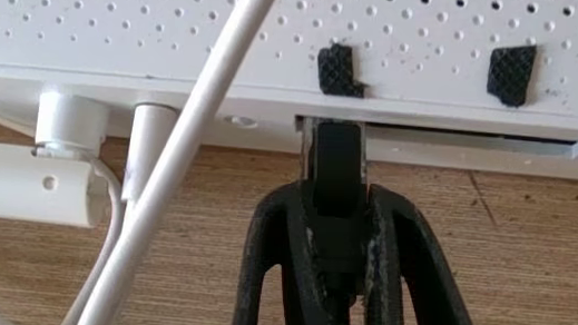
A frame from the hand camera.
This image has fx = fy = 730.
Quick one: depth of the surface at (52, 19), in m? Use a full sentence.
The distance from the camera to the surface at (52, 19) is 0.14 metres.
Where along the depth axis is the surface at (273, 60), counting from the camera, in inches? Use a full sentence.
Looking through the camera, the surface at (273, 60) is about 5 inches away.
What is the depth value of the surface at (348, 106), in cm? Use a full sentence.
Seen from the camera, the surface at (348, 106) lies at a depth of 13 centimetres.
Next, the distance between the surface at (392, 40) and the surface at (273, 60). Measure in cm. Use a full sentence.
The distance from the surface at (392, 40) to the surface at (273, 60) is 2 centimetres.
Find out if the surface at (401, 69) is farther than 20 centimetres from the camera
nope
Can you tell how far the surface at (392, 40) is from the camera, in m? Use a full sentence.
The z-distance from the camera to the surface at (392, 40) is 0.13 metres.
